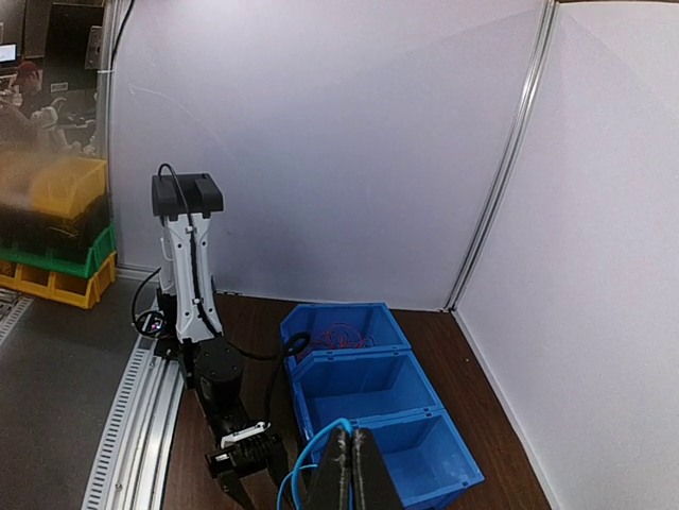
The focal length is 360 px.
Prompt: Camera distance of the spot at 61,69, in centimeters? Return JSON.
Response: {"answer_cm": 61.6}

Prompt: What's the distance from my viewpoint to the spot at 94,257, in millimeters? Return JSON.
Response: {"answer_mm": 689}

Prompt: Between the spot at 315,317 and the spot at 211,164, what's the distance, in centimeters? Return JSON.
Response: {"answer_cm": 42.7}

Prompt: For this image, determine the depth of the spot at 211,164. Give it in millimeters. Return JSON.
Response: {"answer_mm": 789}

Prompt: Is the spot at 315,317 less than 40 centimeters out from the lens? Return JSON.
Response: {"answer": false}

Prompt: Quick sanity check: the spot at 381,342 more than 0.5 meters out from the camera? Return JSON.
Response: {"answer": true}

